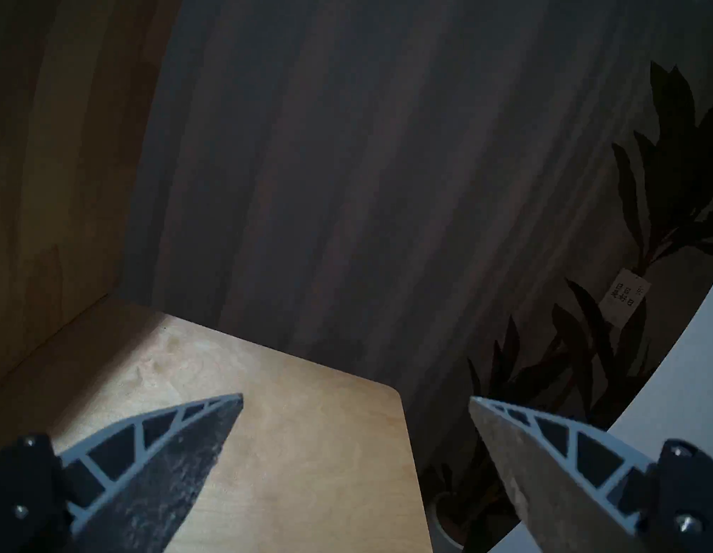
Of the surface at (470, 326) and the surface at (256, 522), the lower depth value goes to the surface at (256, 522).
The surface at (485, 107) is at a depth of 85.3 centimetres.
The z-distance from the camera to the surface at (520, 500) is 7.8 centimetres.
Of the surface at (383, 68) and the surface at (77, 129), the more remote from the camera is the surface at (383, 68).
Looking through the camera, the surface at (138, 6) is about 28.2 centimetres away.
